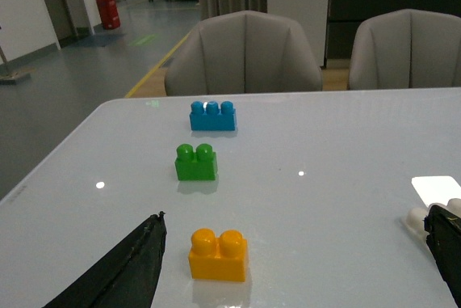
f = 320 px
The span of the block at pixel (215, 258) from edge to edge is 6 centimetres.
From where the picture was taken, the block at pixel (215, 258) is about 36 centimetres away.
